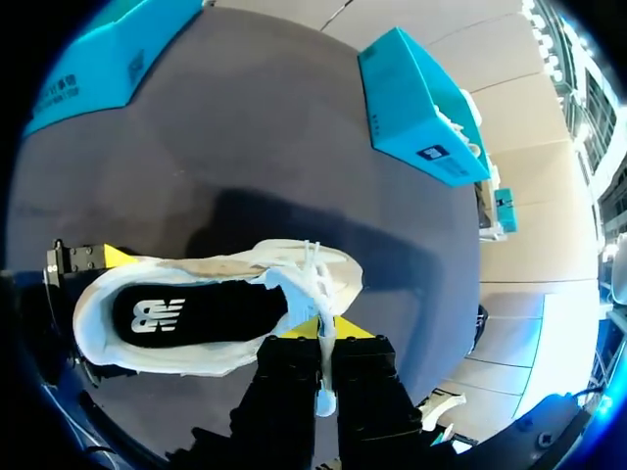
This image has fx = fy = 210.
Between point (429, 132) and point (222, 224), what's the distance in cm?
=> 33.0cm
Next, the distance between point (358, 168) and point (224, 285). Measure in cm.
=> 26.0cm
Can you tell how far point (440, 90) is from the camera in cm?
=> 44.2cm
